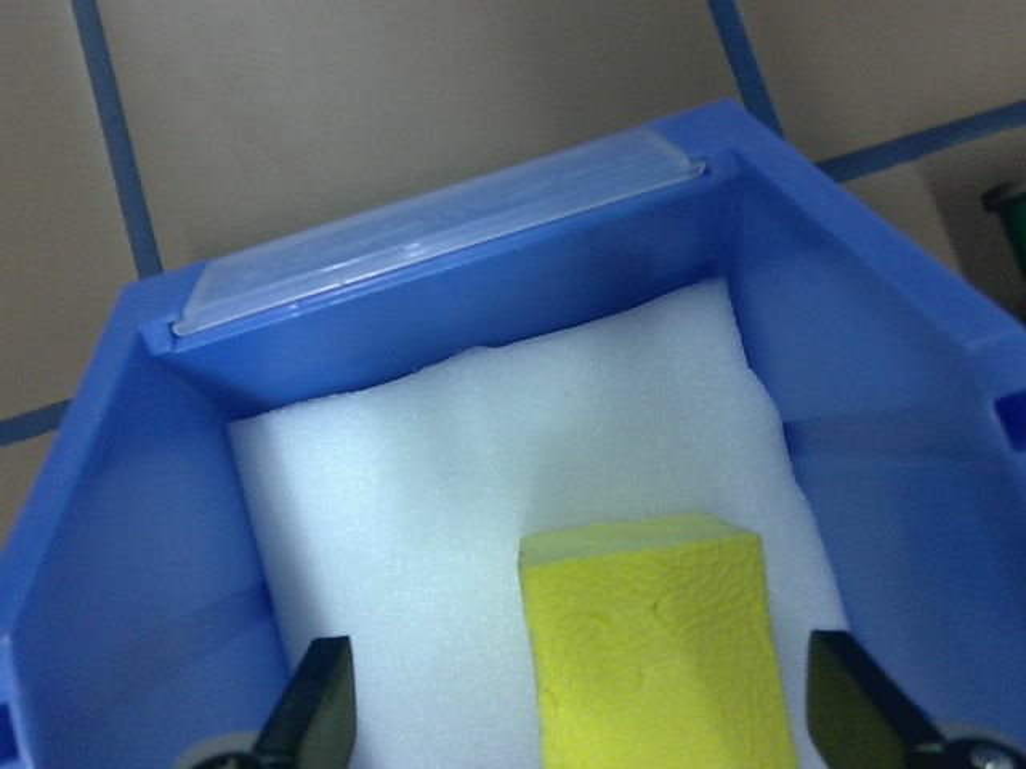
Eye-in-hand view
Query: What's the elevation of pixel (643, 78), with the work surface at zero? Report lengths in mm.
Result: Its height is 0 mm.
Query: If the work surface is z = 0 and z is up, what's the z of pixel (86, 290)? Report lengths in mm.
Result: It's 0 mm up.
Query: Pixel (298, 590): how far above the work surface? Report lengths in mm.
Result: It's 30 mm up.
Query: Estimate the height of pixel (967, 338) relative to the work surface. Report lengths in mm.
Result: Its height is 136 mm.
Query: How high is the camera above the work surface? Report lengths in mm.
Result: The camera is at 271 mm.
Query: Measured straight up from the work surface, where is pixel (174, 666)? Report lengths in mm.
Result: It's 88 mm up.
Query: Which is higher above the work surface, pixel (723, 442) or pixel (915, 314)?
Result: Pixel (915, 314) is higher.
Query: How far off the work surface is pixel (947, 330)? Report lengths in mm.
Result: It's 133 mm up.
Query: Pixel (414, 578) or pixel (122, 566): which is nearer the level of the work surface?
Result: Pixel (414, 578) is lower.
